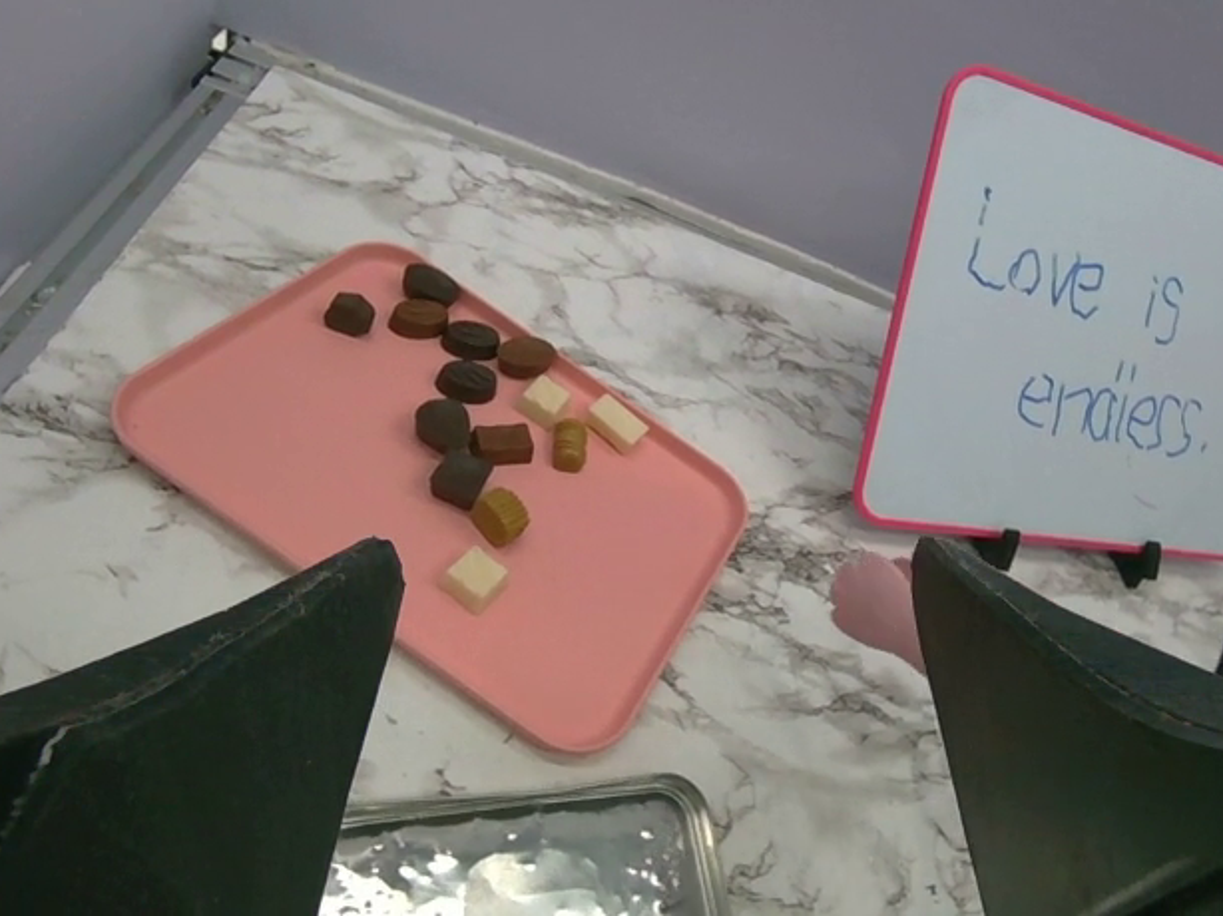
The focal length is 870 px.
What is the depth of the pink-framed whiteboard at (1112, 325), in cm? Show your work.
True span ≈ 29.7 cm
Edge pixels: (1062, 543), (1157, 134)
Span in the image = √((1157 - 1062)² + (543 - 134)²) = 420 px
Distance from the camera = focal length × true span / span in the image = 870 × 29.7 / 420 = 61.5 cm
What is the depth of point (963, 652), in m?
0.12
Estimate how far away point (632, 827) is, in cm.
40.9
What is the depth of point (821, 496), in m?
0.60
